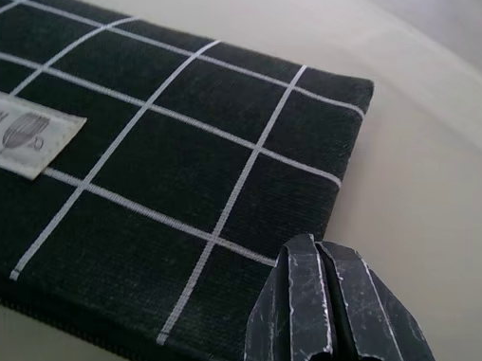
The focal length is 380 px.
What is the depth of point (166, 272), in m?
0.098
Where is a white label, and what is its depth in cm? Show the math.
Position in the image: (27, 133)
Edges: (15, 172), (36, 104)
Size in the image = √((36 - 15)² + (172 - 104)²) = 71 px
Actual size ≈ 2.4 cm
Depth = focal length · actual size / size in the image = 380 · 2.4 / 71 = 12.8 cm
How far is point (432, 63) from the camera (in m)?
0.203
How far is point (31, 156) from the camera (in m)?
0.115
